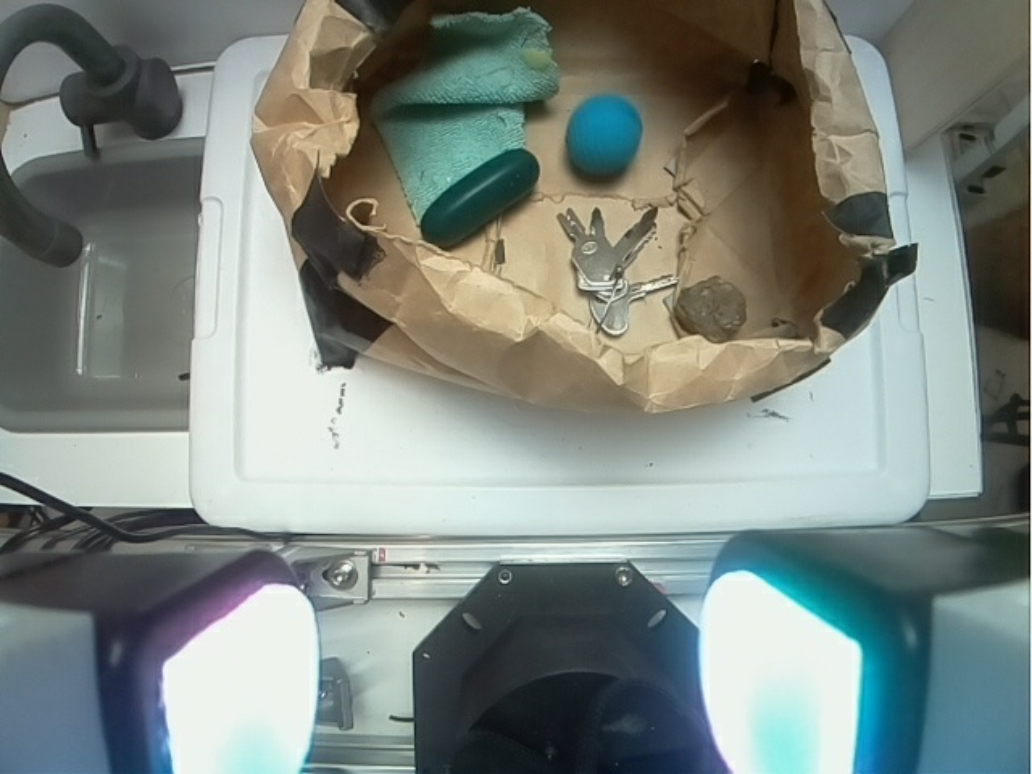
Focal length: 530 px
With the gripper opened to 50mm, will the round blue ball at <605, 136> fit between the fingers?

yep

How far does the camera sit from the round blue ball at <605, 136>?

26.0cm

